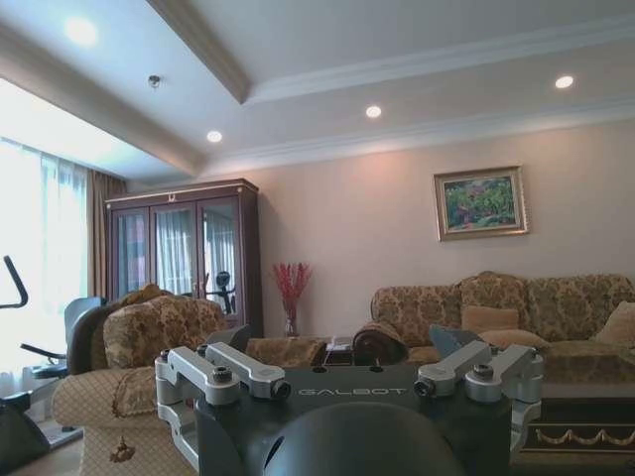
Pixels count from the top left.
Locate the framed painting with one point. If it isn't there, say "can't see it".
column 481, row 203
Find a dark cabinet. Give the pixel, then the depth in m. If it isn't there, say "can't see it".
column 186, row 256, 3.78 meters
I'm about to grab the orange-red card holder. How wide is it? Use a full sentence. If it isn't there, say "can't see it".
can't see it
